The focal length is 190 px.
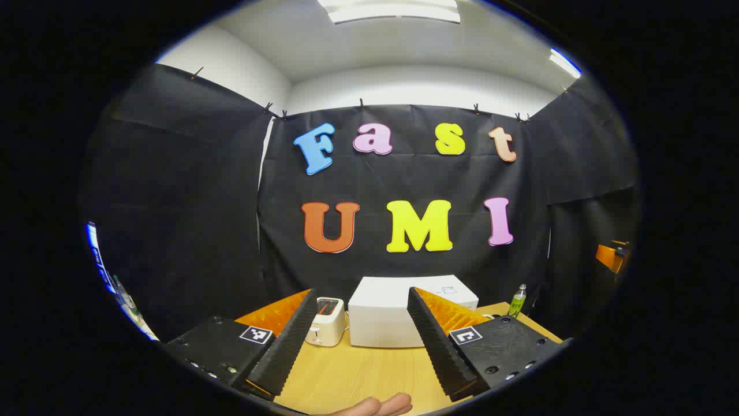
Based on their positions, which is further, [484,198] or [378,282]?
[484,198]

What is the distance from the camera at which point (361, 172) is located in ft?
3.093

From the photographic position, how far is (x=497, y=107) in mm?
901

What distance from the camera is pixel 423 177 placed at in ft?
2.959

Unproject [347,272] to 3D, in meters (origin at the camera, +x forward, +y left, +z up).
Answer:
(0.893, 0.098, -0.361)

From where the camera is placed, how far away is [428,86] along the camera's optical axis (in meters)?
1.011

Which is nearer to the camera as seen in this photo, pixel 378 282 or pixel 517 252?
pixel 378 282

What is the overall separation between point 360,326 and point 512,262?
2.951ft

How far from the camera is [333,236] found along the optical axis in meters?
0.919

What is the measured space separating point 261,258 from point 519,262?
152.6 centimetres

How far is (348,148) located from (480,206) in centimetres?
79.8

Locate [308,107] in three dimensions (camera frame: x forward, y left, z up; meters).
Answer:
(1.176, 0.453, 0.902)

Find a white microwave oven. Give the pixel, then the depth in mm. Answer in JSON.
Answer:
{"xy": [399, 315], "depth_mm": 442}

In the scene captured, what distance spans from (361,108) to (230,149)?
0.824 m

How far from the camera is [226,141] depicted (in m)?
0.735

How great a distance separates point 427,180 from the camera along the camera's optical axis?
898 mm

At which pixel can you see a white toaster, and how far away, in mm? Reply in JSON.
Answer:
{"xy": [327, 322], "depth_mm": 461}

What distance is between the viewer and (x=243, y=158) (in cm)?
86.3

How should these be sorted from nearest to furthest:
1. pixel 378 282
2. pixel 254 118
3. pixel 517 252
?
pixel 378 282 < pixel 517 252 < pixel 254 118
